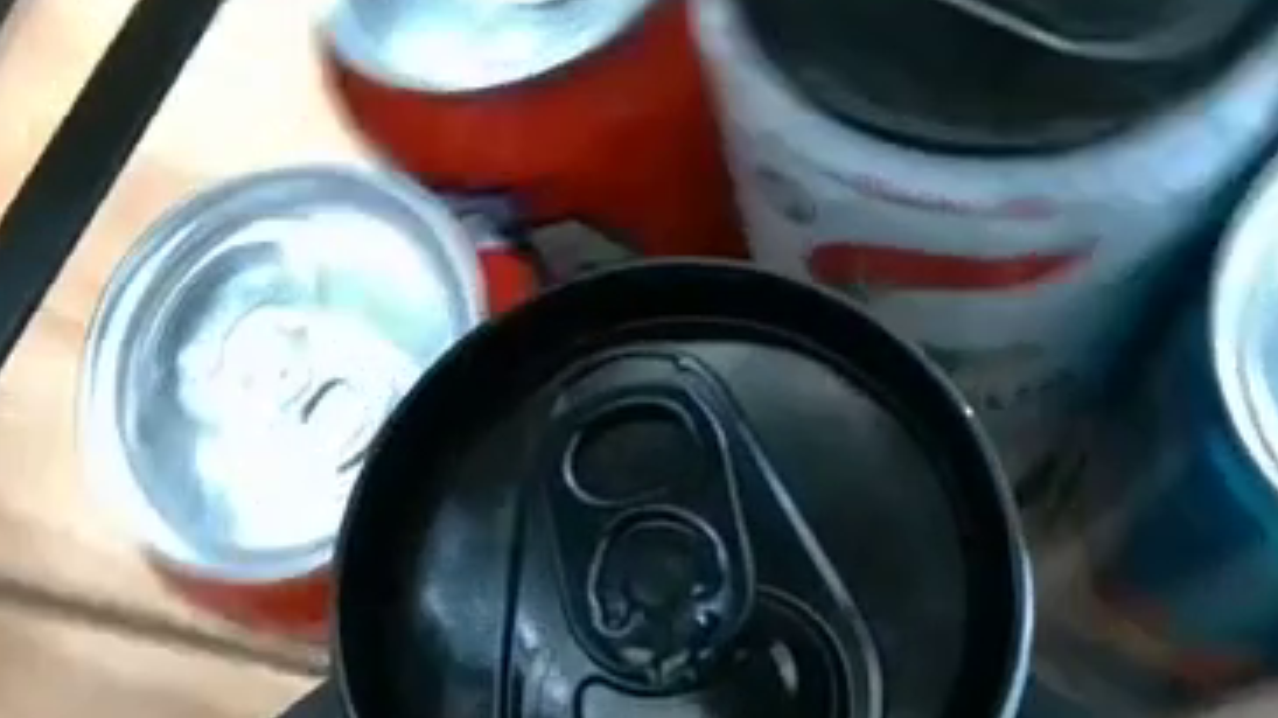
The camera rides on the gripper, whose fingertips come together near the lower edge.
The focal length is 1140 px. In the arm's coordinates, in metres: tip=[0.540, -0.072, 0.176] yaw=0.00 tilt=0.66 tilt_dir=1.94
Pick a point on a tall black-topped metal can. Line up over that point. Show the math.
Tall black-topped metal can: pixel (674, 604)
Going straight down, the gripper lands at: (720, 712)
Gap right in the picture ≈ 0.001 m
Gap up in the picture ≈ 0.007 m
Picture right, in the arm's axes = (cos(yaw), sin(yaw)) = (cos(0.00), sin(0.00)) = (1.000, 0.000)
Picture up, in the arm's axes = (-sin(yaw), cos(yaw)) = (0.000, 1.000)
Move = gap right · picture right + gap up · picture up = 0.001 · (1.000, 0.000) + 0.007 · (0.000, 1.000) = (0.001, 0.007) m
New position = tip + move = (0.540, -0.072) + (0.001, 0.007) = (0.541, -0.065) m
Length of the move = √(0.001² + 0.007²) = 0.007 m
Lined up already (within 0.02 m)? 0.007 < 0.02, so yes
